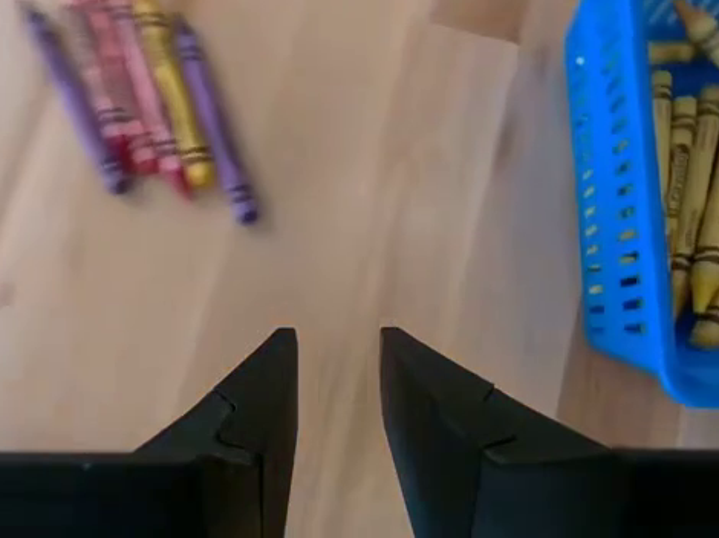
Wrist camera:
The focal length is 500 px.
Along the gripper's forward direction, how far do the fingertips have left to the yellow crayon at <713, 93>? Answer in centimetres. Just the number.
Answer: 10
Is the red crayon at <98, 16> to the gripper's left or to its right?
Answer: left
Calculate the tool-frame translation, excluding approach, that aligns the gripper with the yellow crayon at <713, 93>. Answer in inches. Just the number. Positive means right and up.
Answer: 6, 2
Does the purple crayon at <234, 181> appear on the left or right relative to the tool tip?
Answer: left
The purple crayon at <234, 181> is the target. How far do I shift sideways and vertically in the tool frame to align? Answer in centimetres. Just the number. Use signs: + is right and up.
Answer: -3, 2
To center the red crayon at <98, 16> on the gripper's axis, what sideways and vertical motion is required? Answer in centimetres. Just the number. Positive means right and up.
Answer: -9, 8
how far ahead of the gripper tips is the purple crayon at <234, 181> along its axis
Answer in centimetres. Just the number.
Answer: 9
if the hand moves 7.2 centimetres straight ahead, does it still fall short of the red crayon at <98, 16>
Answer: Yep.
